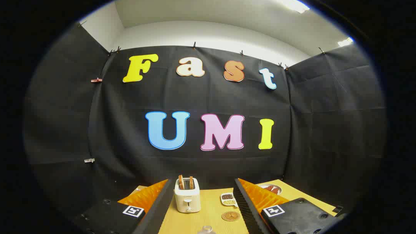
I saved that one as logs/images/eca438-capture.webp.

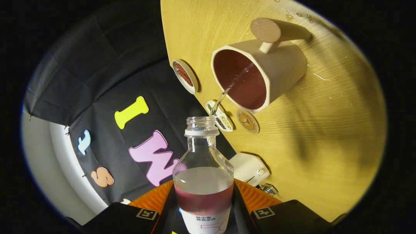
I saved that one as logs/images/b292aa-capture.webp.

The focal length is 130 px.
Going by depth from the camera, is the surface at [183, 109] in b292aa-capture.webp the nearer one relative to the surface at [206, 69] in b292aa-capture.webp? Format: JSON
{"estimate": false}
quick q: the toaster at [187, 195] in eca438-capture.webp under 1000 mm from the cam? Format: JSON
{"estimate": true}
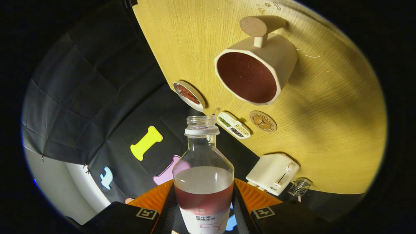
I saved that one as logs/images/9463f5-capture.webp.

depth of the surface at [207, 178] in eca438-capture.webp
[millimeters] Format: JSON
{"estimate_mm": 856}
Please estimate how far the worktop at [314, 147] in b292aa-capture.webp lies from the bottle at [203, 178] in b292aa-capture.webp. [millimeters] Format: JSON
{"estimate_mm": 263}
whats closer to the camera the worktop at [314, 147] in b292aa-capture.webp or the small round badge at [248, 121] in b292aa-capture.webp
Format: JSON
{"estimate": "worktop"}
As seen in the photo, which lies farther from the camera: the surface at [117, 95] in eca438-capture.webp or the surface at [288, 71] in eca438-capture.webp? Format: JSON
{"estimate": "surface at [288, 71] in eca438-capture.webp"}
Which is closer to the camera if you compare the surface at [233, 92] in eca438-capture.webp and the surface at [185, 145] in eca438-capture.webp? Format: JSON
{"estimate": "surface at [185, 145] in eca438-capture.webp"}
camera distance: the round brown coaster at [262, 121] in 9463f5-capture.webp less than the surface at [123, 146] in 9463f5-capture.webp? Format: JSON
{"estimate": true}
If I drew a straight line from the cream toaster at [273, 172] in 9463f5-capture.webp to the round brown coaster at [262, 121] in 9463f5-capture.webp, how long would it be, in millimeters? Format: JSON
{"estimate_mm": 222}
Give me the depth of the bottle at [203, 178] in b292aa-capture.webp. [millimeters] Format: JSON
{"estimate_mm": 93}
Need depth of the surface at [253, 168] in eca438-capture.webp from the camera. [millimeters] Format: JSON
{"estimate_mm": 964}
